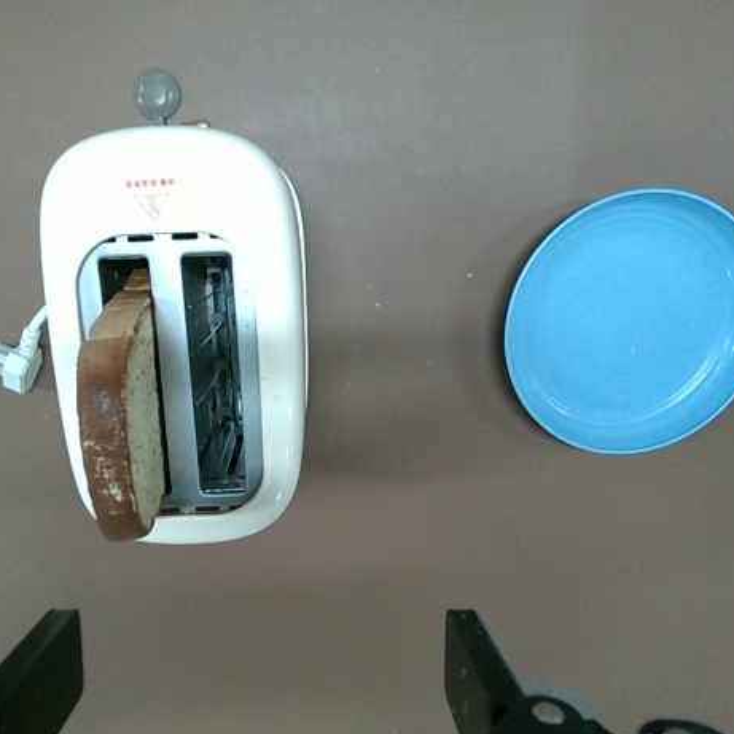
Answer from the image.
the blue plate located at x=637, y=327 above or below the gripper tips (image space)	above
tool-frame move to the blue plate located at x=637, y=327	right: 27cm, then up: 8cm, then forward: 32cm
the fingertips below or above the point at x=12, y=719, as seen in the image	above
